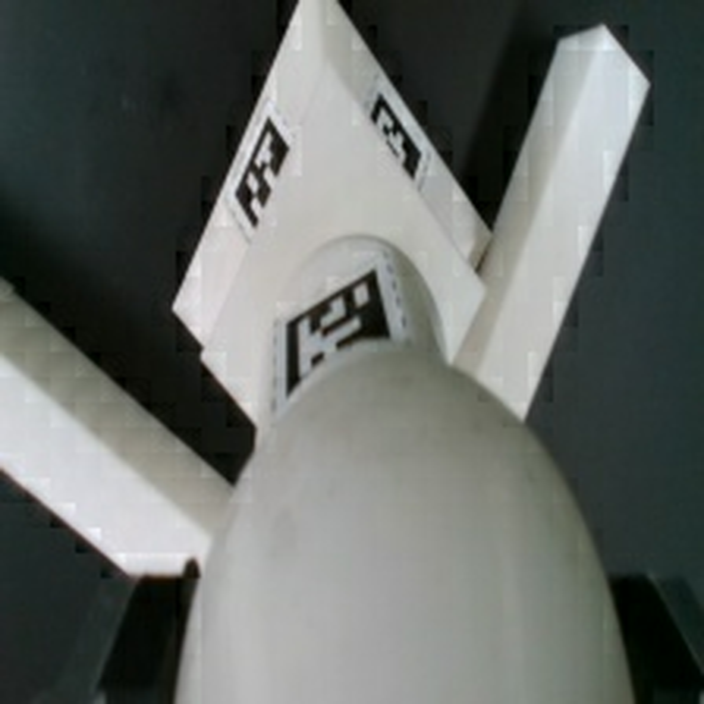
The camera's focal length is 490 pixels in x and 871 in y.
(1) How far off is pixel x=4, y=51 from whoever took this picture (inches)? Round it. Leave out the unit.
Solution: 7
(2) How far off is pixel x=667, y=36 from whoever took this picture (inches)? Round it. Leave out the unit.
Solution: 8
(3) How far is pixel x=48, y=334 from where the picture was taken (inches)? Round it. Leave out the unit.
Solution: 7
(4) What is the distance between the camera and pixel x=209, y=221 (inches)? Round it. Leave out the unit.
Solution: 7
